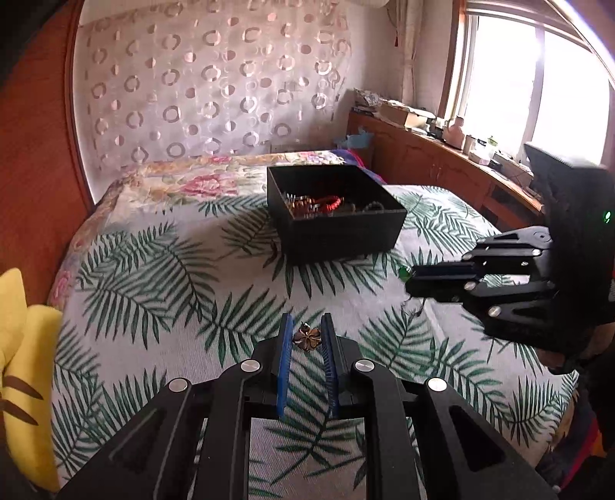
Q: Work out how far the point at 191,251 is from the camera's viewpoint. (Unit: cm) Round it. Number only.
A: 24
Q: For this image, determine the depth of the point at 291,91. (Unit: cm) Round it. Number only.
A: 163
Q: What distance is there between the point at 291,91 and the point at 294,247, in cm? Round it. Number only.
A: 201
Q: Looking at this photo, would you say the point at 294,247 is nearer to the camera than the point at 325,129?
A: Yes.
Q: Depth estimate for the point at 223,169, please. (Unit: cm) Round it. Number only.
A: 112
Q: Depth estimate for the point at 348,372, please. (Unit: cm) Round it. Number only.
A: 8
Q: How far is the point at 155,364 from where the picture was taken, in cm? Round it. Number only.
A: 14
